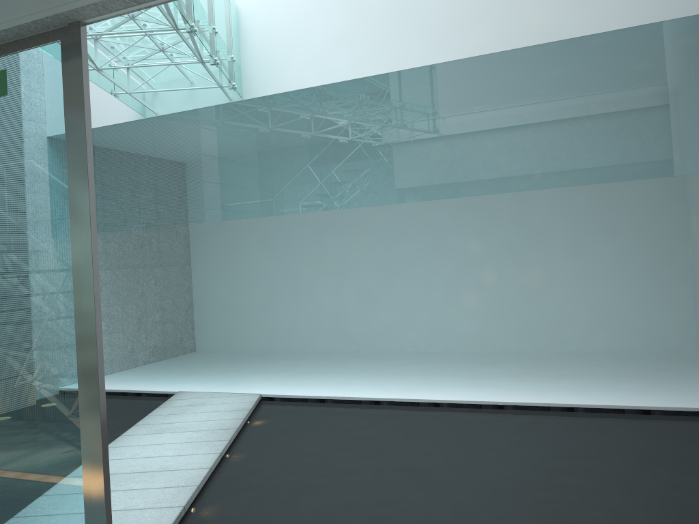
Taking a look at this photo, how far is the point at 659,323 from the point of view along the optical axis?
622 cm

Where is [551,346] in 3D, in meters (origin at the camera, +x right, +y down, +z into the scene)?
(2.21, 1.16, 6.62)

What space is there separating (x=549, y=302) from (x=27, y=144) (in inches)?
222

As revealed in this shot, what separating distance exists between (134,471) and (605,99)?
3943 mm

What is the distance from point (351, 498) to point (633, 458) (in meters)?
1.60

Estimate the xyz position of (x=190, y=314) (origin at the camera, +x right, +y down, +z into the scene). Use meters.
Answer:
(-2.21, 1.01, 8.39)

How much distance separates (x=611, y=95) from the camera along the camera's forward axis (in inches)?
169

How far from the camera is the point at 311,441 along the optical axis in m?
4.08

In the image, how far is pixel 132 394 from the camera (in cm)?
595

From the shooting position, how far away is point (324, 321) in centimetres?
768

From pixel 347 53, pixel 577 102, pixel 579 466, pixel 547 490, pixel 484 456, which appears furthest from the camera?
pixel 347 53

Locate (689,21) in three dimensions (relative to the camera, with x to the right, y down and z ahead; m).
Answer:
(2.30, -1.49, 4.11)

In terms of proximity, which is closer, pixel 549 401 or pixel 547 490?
pixel 547 490

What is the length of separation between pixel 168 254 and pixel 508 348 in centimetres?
450

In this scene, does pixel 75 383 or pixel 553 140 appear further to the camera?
pixel 553 140

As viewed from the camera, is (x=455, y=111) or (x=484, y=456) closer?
(x=484, y=456)

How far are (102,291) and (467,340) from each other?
13.9 ft

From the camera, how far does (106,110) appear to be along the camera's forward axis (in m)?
6.09

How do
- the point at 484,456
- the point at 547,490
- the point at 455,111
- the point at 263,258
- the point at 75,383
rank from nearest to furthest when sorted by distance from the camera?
1. the point at 75,383
2. the point at 547,490
3. the point at 484,456
4. the point at 455,111
5. the point at 263,258

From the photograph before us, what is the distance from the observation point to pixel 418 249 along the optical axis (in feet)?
23.6

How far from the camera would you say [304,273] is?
25.6 feet

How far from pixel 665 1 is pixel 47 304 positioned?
4.25 meters

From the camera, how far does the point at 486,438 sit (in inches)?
153
